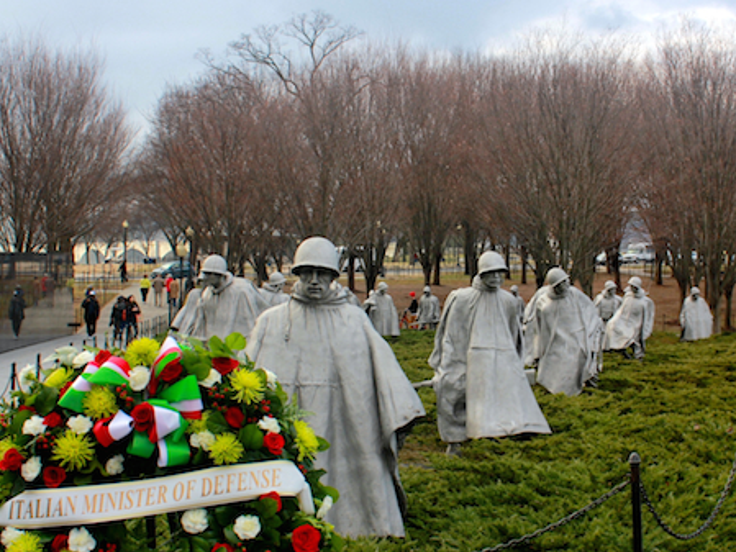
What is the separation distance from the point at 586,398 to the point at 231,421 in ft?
29.3

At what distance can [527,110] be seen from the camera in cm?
2372

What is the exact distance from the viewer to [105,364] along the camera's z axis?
294cm

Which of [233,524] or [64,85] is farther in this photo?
[64,85]

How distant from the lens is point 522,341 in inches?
355

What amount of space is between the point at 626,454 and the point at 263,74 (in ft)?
95.8

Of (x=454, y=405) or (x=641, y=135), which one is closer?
(x=454, y=405)

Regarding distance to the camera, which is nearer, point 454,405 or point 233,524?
point 233,524

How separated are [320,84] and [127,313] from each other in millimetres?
9454

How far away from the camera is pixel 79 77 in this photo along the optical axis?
28378 millimetres

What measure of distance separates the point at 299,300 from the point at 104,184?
87.4 ft

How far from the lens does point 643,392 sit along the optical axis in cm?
1195

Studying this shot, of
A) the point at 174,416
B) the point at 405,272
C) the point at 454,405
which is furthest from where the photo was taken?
the point at 405,272

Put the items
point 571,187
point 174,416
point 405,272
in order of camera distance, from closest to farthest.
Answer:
1. point 174,416
2. point 571,187
3. point 405,272

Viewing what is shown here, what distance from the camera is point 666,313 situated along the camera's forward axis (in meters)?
32.7

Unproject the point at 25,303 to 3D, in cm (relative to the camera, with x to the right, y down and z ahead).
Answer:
(-932, 77, 2222)

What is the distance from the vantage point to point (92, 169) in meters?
29.1

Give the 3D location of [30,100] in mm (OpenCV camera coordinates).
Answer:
(-11093, -5761, 27057)

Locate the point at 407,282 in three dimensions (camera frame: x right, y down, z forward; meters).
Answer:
(2.24, 0.38, 45.05)

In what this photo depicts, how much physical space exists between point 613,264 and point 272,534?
133 ft

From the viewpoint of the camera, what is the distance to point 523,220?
24.8 m

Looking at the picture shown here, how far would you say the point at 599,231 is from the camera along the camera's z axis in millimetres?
24127

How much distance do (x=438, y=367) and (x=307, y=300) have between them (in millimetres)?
3707
